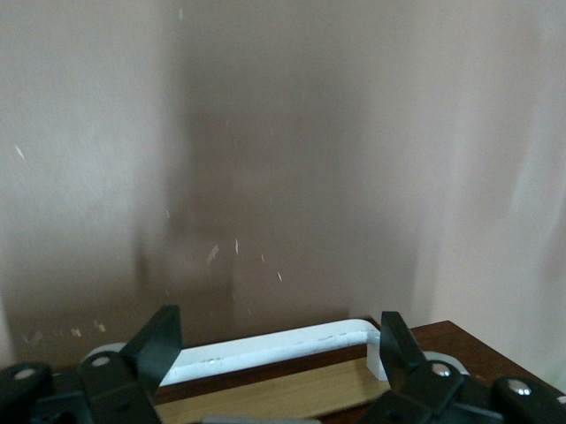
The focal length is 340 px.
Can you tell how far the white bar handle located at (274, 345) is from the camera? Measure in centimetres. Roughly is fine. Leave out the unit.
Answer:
23
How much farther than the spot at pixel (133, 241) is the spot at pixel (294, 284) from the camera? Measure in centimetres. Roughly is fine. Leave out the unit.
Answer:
5
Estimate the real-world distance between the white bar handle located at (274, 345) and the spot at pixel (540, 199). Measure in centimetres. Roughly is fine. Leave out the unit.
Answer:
36
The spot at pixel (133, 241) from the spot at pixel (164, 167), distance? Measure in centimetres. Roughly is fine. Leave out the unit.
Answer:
6
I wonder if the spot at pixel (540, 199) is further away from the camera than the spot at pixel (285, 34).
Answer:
Yes.
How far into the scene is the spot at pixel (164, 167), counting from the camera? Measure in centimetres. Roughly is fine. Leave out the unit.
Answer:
26
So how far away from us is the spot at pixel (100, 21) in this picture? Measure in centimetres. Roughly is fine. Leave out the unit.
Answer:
23
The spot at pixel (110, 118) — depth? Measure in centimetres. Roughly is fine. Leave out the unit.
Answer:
24
